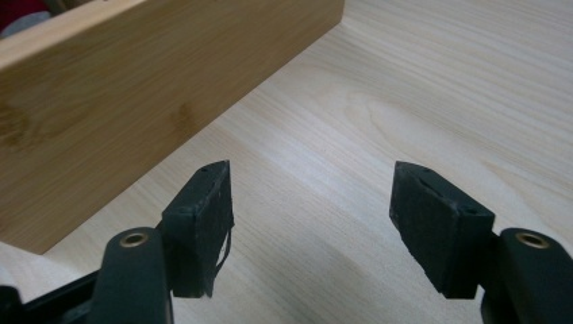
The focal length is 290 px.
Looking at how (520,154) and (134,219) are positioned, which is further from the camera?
(520,154)

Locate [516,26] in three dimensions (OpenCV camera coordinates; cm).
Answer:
(17.6, -10.4, 22.1)

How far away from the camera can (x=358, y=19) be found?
221mm

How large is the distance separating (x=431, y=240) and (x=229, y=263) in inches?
3.19

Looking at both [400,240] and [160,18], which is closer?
[160,18]

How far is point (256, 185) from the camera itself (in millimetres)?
144

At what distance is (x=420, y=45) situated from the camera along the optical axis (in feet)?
0.68

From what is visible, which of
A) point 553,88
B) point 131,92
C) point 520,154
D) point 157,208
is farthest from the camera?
point 553,88

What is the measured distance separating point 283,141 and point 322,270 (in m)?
0.07

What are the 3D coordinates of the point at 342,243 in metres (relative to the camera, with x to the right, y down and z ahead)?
(0.025, 0.036, 0.129)

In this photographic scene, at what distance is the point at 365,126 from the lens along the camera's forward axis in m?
0.17

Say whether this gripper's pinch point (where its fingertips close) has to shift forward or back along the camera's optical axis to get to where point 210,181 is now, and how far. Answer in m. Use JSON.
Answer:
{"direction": "back", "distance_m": 0.030}

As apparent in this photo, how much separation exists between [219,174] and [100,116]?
2.28 inches

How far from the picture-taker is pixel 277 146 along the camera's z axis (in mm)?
156

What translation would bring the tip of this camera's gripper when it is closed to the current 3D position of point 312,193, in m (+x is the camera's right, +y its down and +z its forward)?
(0.004, 0.007, 0.030)

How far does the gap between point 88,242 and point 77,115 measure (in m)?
0.06

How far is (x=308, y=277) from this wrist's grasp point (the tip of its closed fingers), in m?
0.04

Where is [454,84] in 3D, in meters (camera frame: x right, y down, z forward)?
(0.108, -0.050, 0.185)

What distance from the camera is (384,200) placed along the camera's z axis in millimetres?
141

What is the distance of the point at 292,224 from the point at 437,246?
70 mm

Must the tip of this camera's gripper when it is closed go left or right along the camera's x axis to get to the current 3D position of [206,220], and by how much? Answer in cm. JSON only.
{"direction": "left", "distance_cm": 2.9}

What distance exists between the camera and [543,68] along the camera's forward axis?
195 mm

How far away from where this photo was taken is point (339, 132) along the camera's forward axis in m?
0.16

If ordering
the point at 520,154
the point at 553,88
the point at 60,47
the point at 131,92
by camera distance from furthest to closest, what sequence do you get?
the point at 553,88 > the point at 520,154 > the point at 131,92 > the point at 60,47

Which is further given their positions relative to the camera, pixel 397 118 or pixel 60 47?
pixel 397 118

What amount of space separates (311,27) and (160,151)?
0.12m

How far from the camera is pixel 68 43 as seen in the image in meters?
0.09
